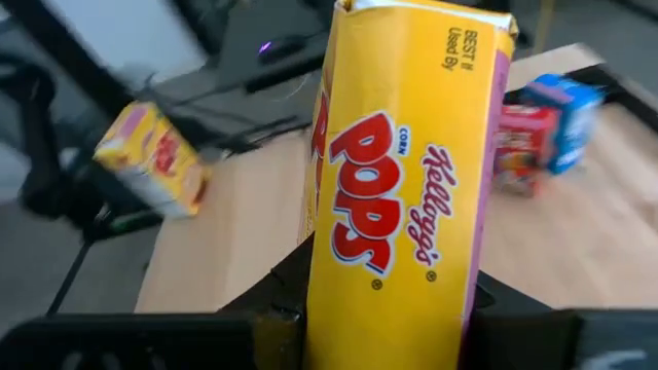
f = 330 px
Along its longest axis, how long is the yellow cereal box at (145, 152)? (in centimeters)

12.8cm.

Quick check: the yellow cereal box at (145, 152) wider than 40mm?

Yes.

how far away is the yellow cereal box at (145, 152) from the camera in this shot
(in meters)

0.356m.

